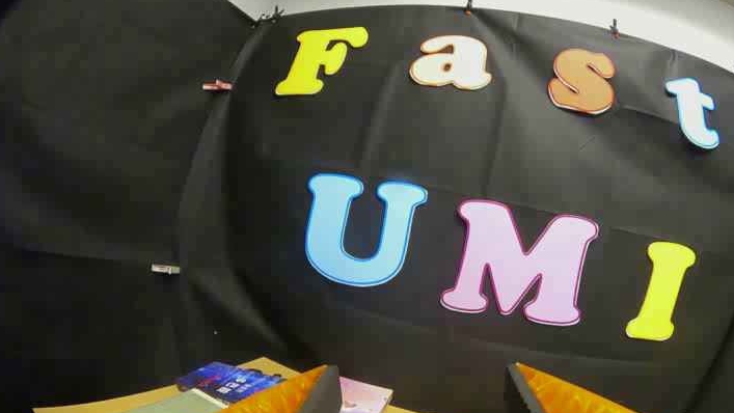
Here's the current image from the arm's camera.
### What's the depth to the surface at (375, 403)? I need it in millimeters. Use a full sentence.
The depth at the surface at (375, 403) is 607 mm.

### If you measured from the camera, would the surface at (398, 95) or the surface at (521, 179) be closer? Use a full sentence.
Between the surface at (398, 95) and the surface at (521, 179), the one more in the foreground is the surface at (521, 179).

### How far from the surface at (379, 235) is the surface at (398, 95)? I need it in millimeters. Use a full sentence.
In the real scene, the surface at (398, 95) and the surface at (379, 235) are separated by 487 mm, point to point.

### At what distance from the camera does the surface at (605, 218) appear? I need it in millimeters. Use a full sentence.
The surface at (605, 218) has a depth from the camera of 711 mm.

### i need the depth for the surface at (323, 274)
I need it in millimeters. Use a full sentence.
The picture puts the surface at (323, 274) at a depth of 955 mm.

### Which one is more distant from the lens: the surface at (218, 90) or the surface at (379, 235)? Use a full sentence.
When the surface at (218, 90) and the surface at (379, 235) are compared by camera distance, the farther is the surface at (218, 90).

